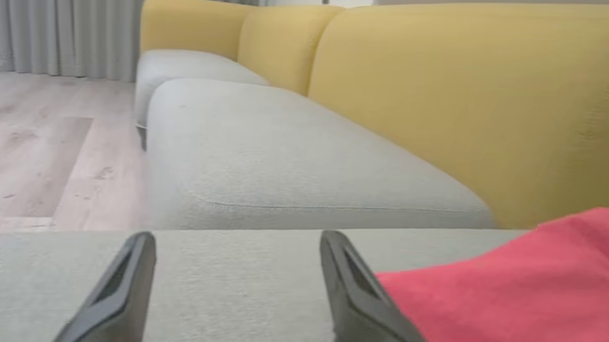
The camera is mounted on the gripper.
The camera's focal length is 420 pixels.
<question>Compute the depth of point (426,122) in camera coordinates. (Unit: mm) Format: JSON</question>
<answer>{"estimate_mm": 1031}</answer>
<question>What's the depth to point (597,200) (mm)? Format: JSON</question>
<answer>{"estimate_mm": 755}</answer>
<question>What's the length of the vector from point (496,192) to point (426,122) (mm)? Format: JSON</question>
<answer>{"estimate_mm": 261}</answer>
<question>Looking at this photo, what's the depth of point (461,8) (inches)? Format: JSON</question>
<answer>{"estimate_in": 41.9}</answer>
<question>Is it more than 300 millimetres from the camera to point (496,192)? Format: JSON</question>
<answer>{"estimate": true}</answer>
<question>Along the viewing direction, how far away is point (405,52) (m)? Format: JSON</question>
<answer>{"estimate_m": 1.150}</answer>
